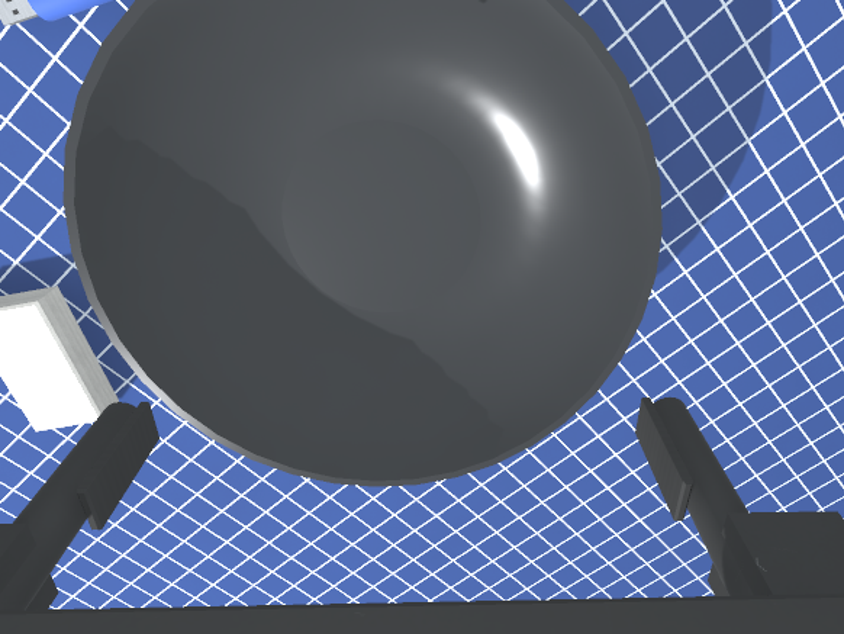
Vertically, in the tool's frame, how far is it from the tool tip's line to the bowl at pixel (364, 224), in millimetres?

9 up

Looking at this frame, how far are the fingertips from the spot at pixel (567, 87), in millimetres?

118

How far away from the fingertips is the block, in millimetres?

178

What is the current distance between the fingertips and the spot at pixel (780, 66), in millimetres?

185

Relative to the hand, does the bowl fall on the left or right?

left

Looking at the image, is the spot at pixel (179, 68) situated on the gripper's left or right?

left

